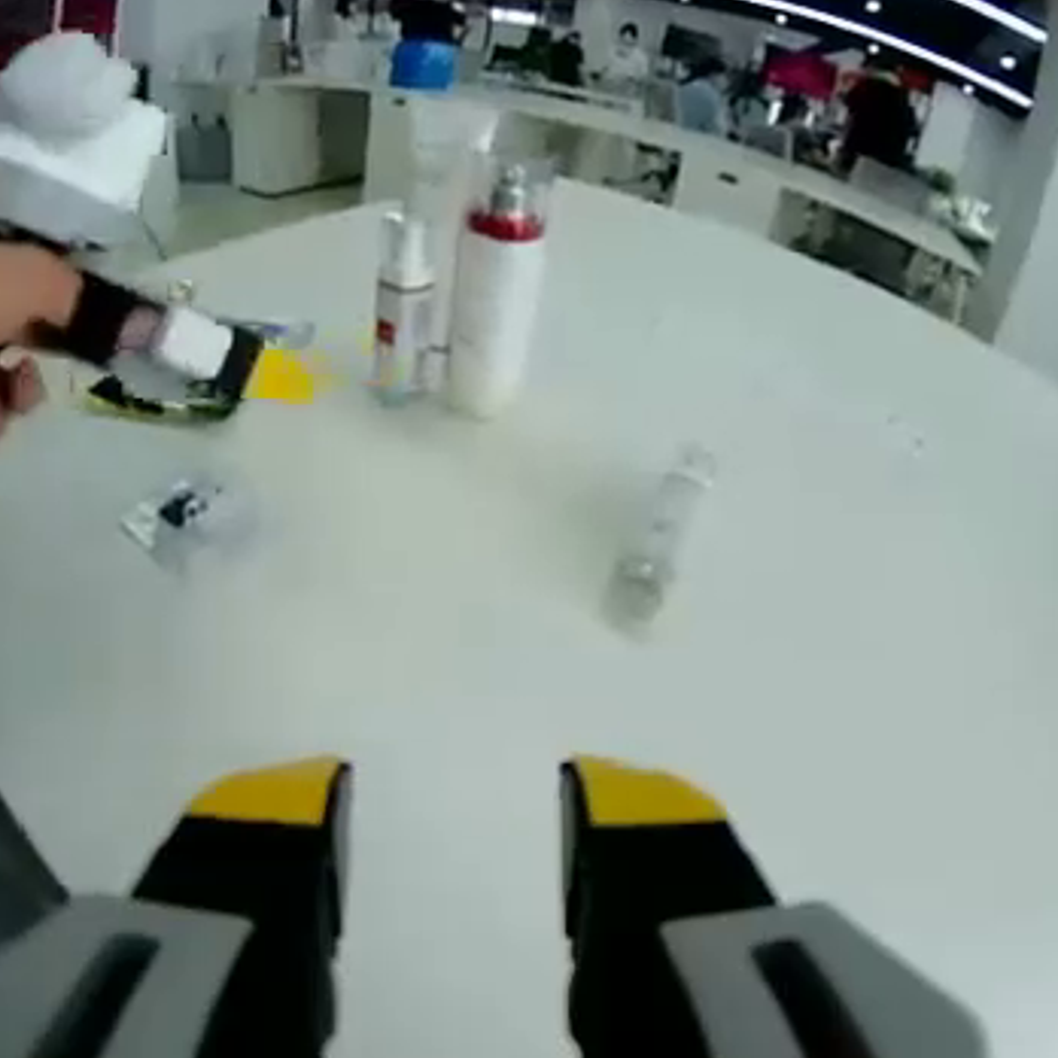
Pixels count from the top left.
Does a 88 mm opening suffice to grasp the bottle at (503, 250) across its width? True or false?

True

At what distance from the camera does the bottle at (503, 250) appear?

The camera is 330 mm from the bottle at (503, 250).

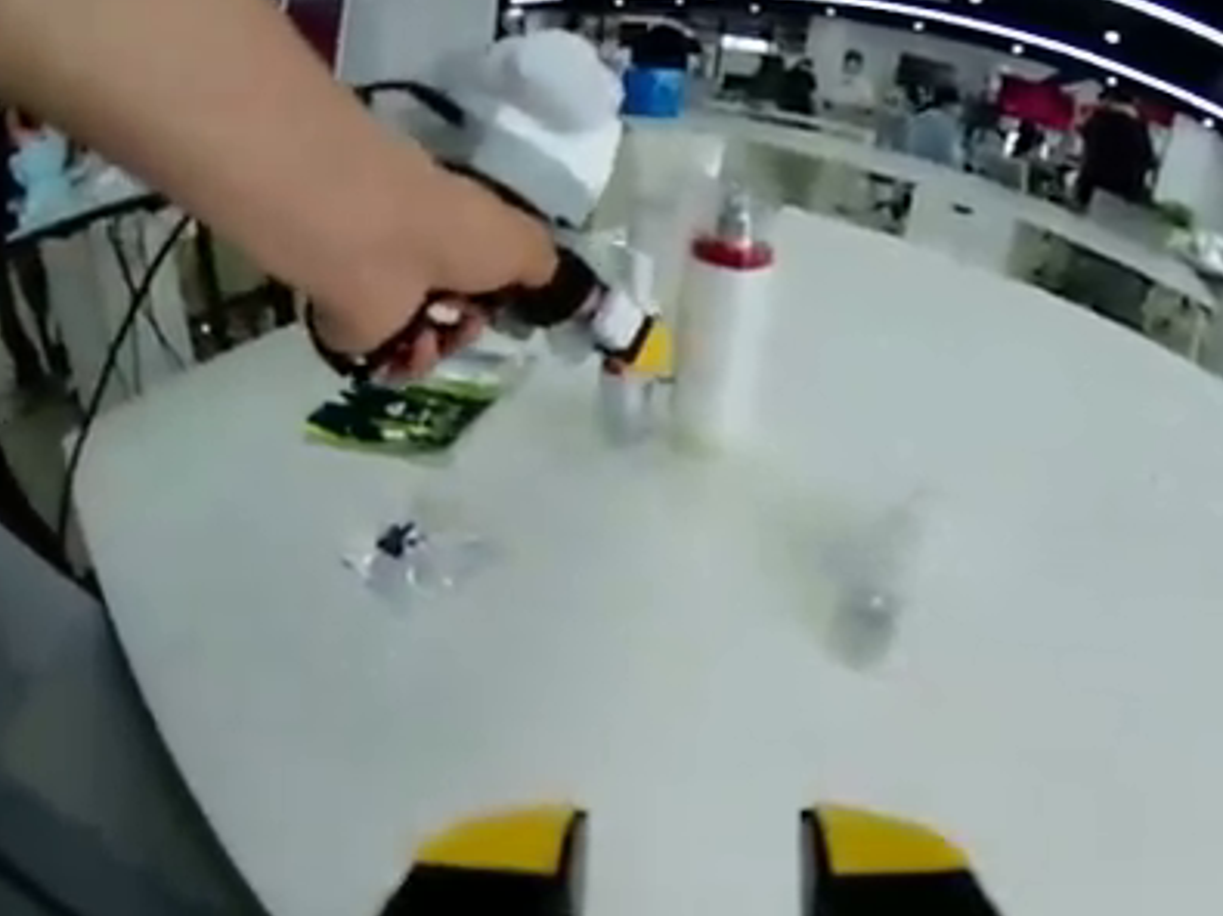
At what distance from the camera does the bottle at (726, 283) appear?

The camera is 329 mm from the bottle at (726, 283).

